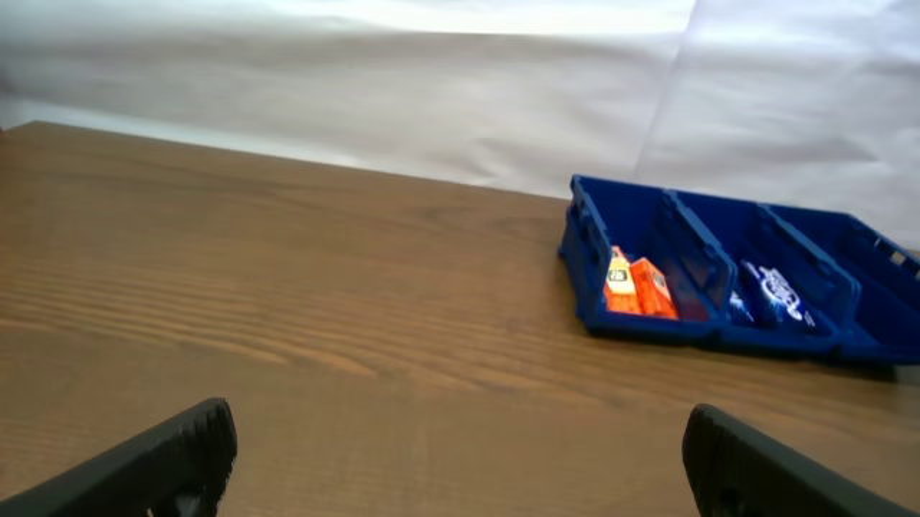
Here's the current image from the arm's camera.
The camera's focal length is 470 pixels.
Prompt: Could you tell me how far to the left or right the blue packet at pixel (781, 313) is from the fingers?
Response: Estimate: 24.8 cm right.

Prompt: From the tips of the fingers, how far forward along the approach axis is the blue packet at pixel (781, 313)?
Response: 25.5 cm.

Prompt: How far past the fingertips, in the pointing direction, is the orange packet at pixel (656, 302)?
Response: Estimated 27.0 cm.

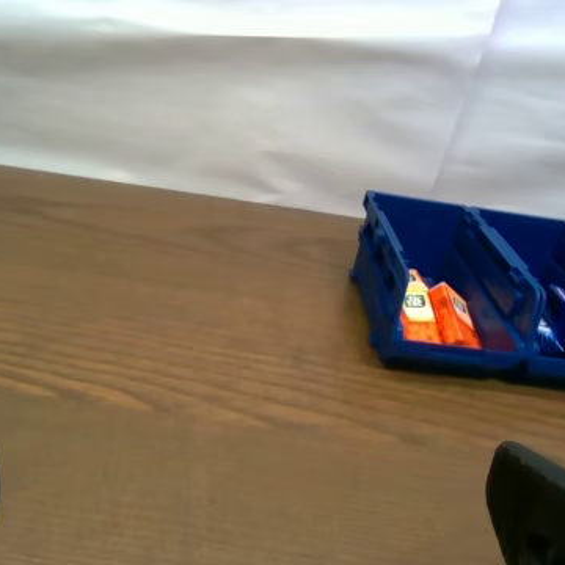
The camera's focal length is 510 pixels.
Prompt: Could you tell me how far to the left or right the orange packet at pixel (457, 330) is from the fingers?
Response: Estimate: 15.4 cm right.

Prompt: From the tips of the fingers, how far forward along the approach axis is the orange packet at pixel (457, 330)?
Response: 27.0 cm.

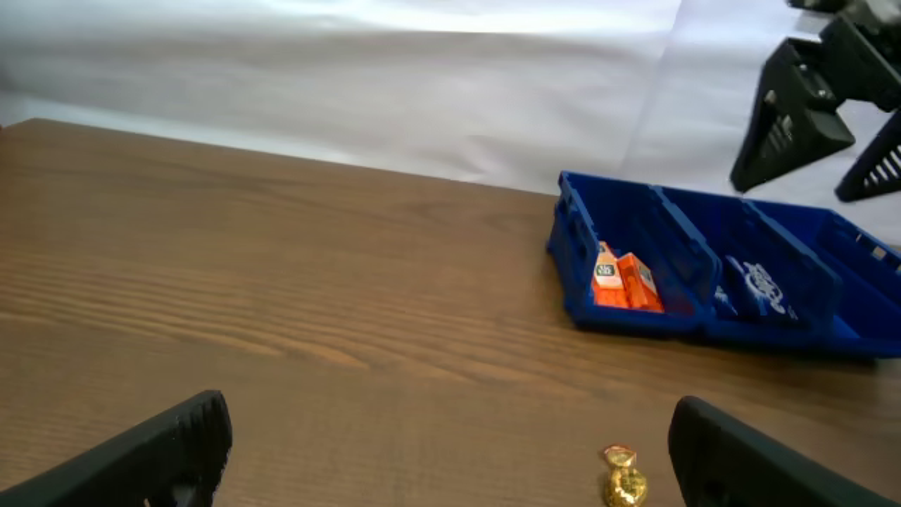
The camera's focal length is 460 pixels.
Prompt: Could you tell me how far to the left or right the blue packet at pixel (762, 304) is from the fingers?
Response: Estimate: 24.7 cm right.

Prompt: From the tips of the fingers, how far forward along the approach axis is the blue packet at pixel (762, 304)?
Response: 25.9 cm.

